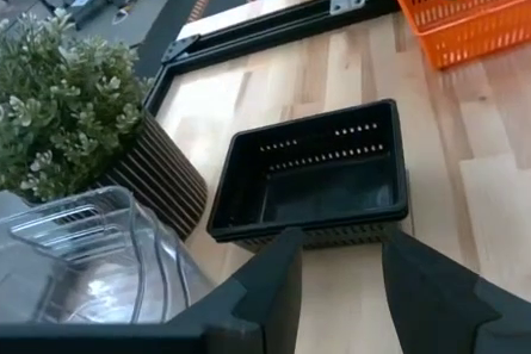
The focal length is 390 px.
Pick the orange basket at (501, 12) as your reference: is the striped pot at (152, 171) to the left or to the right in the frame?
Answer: Left.
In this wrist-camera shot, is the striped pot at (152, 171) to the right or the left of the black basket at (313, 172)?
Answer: Left.
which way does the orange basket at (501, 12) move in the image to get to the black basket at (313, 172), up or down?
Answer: Down.
